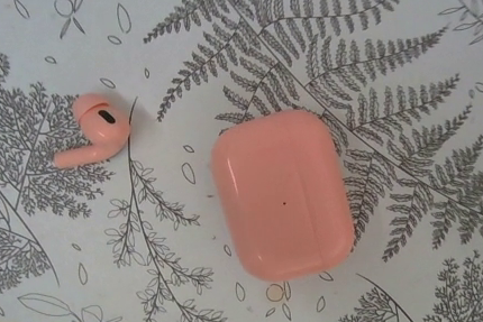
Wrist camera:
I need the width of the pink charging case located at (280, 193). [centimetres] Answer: 4.3 centimetres wide.
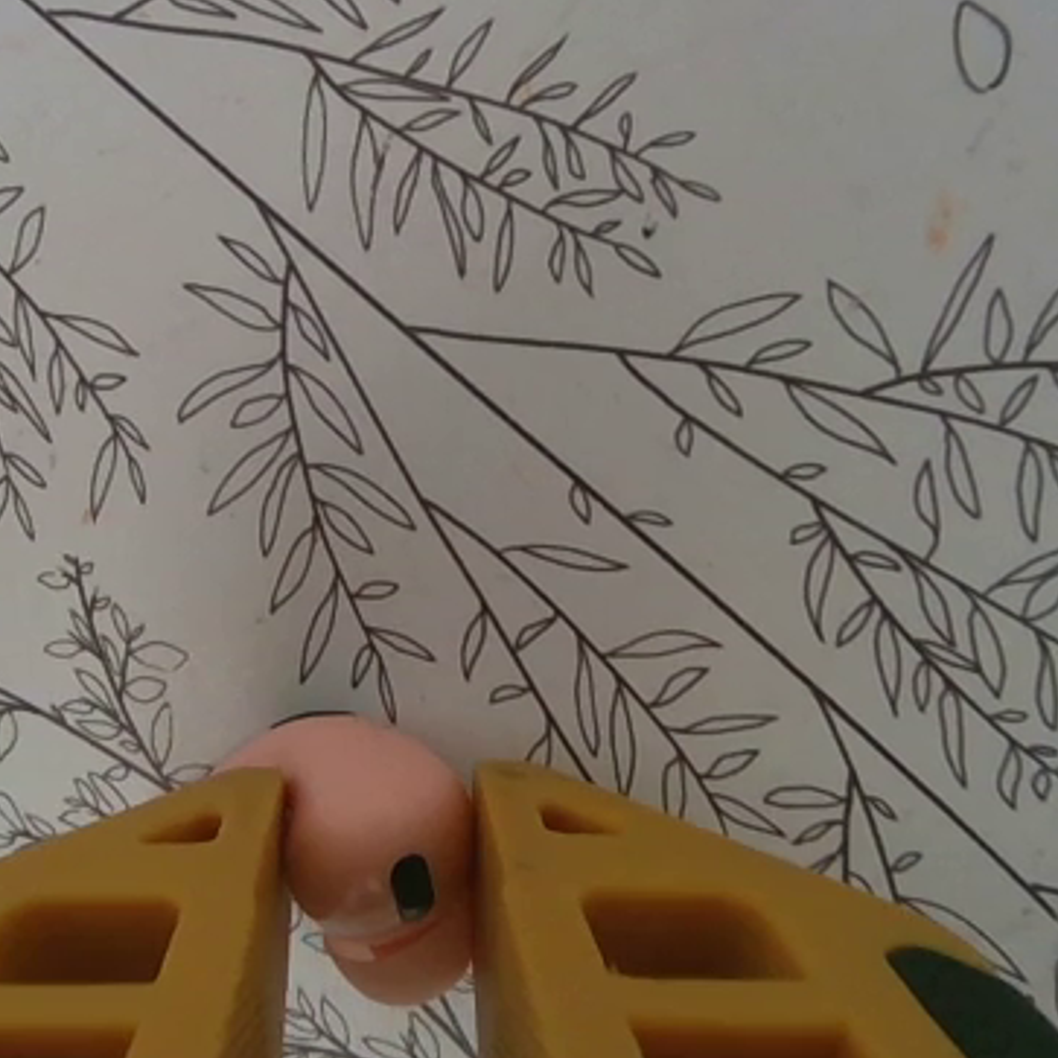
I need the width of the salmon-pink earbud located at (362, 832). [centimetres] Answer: 1.5 centimetres wide.
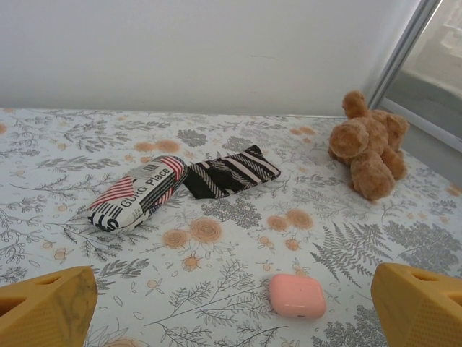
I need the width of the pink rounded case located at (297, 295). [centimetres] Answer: 6.0 centimetres wide.
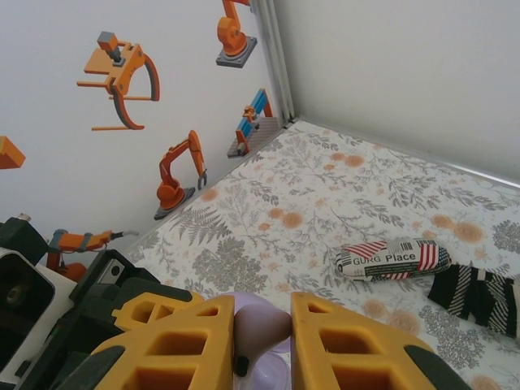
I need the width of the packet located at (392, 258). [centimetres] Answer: 6.1 centimetres wide.
